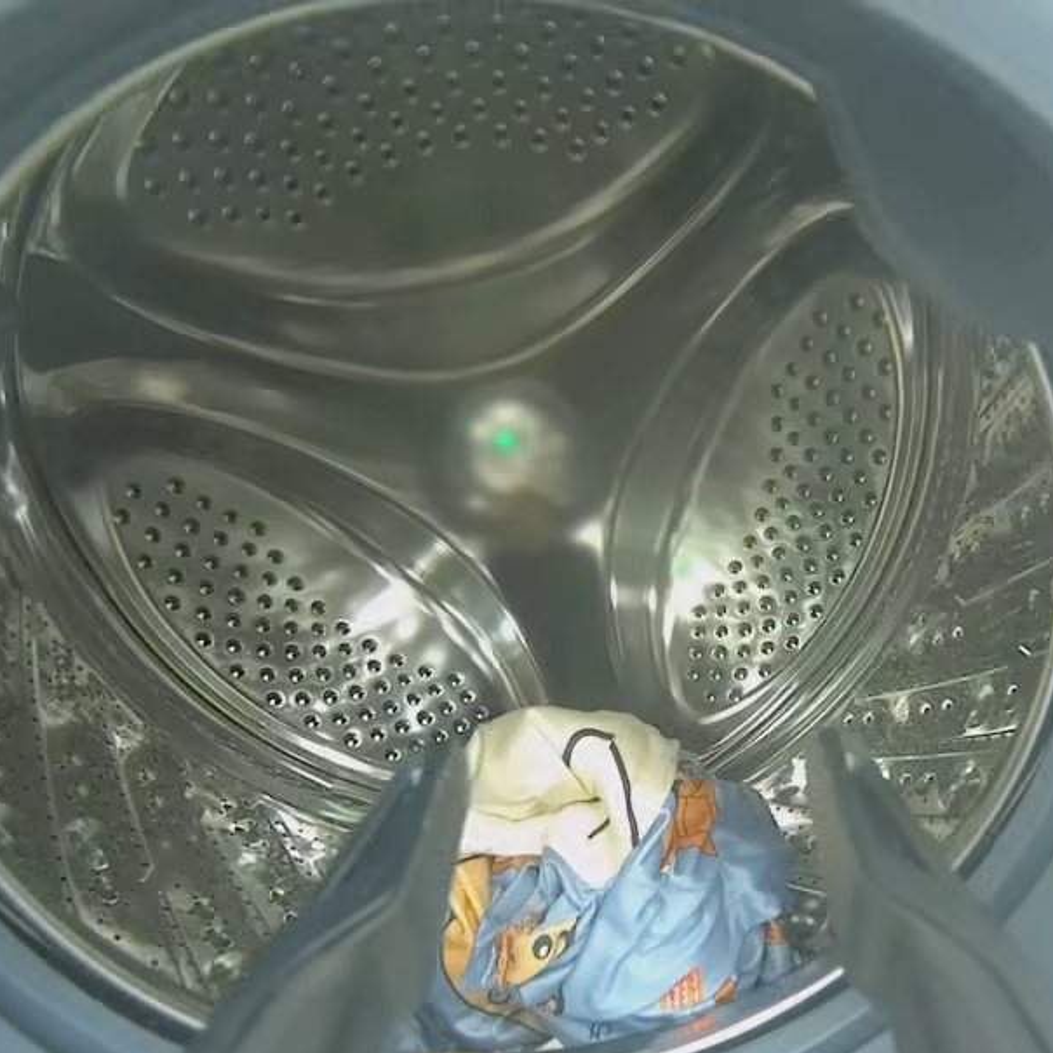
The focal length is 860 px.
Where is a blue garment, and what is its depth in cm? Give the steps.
Position in the image: (578, 963)
Opposite edges: (554, 851), (620, 1034)
Size in pixels = √((620 − 554)² + (1034 − 851)²) = 195 px
Physical size ≈ 6.9 cm
Depth = focal length × physical size ÷ size in pixels = 860 × 6.9 ÷ 195 = 30.4 cm
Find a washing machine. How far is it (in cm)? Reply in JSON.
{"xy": [237, 385], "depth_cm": 40.6}
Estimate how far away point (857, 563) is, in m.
0.526
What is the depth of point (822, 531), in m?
0.514
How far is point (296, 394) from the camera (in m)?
0.412
